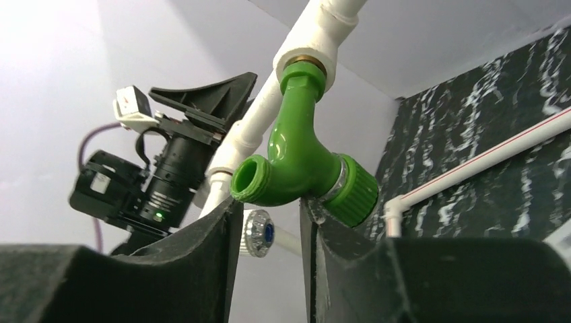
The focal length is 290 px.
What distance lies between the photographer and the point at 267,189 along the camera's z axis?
0.115 m

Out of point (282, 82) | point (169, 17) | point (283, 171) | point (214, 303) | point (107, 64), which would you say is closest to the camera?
point (214, 303)

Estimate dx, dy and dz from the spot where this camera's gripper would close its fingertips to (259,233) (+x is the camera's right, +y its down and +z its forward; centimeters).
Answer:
(-1.2, 3.5, 7.5)

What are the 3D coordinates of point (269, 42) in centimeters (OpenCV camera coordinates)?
(-4.4, -32.9, 78.2)

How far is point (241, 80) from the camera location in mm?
343

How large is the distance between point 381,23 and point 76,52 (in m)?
0.678

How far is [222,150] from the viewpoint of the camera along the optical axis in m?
0.297

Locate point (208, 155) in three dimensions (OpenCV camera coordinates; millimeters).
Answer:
(-94, -11, 355)

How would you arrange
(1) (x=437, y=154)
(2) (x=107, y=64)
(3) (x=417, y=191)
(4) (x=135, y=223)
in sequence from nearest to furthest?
(4) (x=135, y=223)
(3) (x=417, y=191)
(1) (x=437, y=154)
(2) (x=107, y=64)

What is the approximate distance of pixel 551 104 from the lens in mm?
438

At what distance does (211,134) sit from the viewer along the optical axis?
0.336 metres

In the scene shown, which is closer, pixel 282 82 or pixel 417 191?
pixel 282 82

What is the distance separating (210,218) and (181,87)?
2.165ft

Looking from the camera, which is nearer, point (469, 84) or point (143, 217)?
point (143, 217)

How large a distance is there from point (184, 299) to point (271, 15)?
84.3 centimetres

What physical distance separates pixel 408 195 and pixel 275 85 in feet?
1.467

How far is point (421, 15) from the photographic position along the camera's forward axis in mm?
599

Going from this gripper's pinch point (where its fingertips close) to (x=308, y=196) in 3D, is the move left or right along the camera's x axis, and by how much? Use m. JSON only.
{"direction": "right", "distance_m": 0.018}

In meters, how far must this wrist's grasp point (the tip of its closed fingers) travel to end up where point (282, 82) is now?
0.070

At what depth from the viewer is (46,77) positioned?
0.602 m

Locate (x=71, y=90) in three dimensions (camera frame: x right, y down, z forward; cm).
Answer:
(-45.8, -15.8, 61.5)

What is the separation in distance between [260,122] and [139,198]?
0.601 ft

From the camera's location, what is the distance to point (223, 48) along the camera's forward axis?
737mm

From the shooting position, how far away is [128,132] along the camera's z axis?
25.22 inches

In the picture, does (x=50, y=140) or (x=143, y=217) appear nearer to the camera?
(x=143, y=217)

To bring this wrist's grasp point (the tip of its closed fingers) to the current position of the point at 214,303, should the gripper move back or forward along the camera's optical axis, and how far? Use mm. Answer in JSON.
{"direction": "back", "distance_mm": 45}

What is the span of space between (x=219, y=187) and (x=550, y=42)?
1.991 feet
